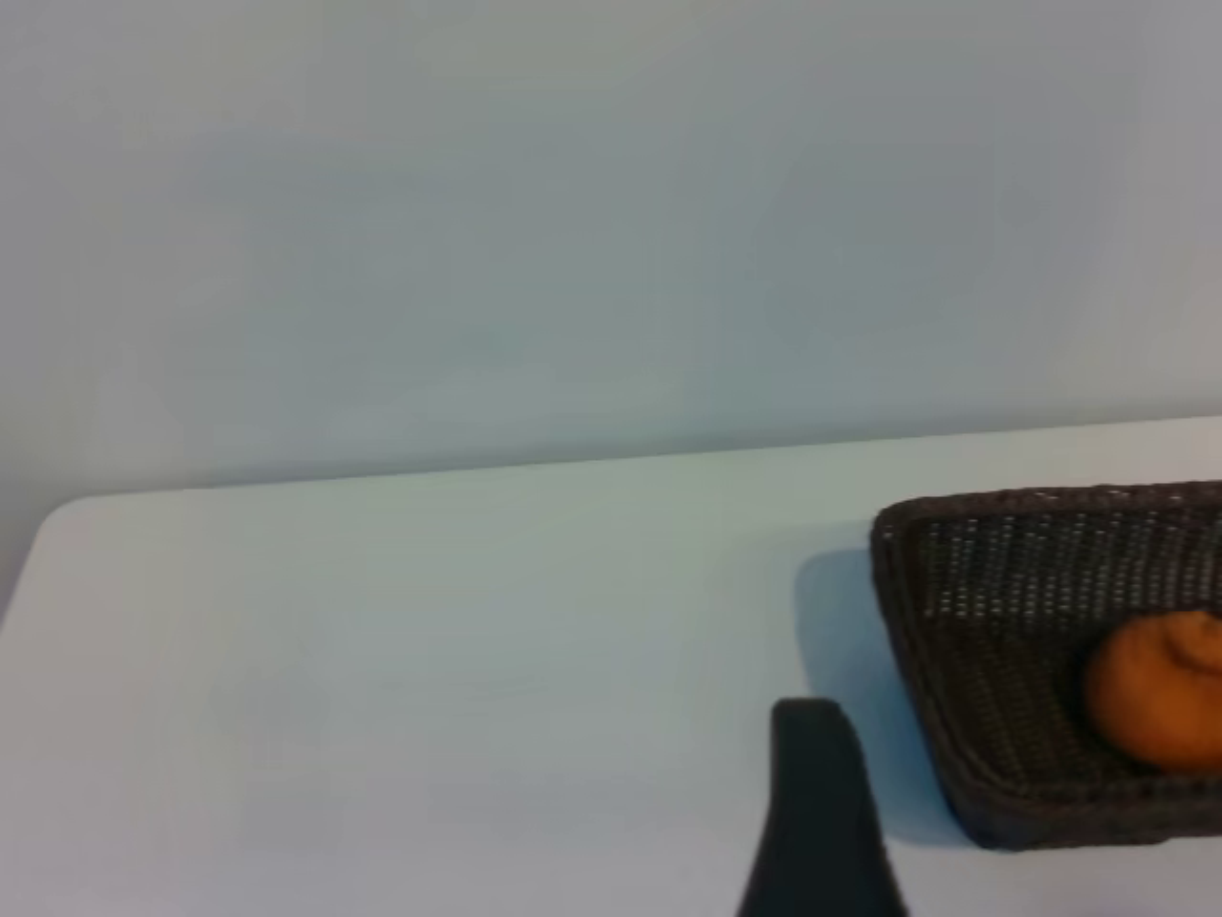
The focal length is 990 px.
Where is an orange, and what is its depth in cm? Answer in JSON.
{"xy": [1158, 692], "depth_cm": 54.9}
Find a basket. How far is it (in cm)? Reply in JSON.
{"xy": [1032, 511], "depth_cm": 62.6}
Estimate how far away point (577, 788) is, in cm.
54.6
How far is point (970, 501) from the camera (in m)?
0.628
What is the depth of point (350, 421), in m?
0.772
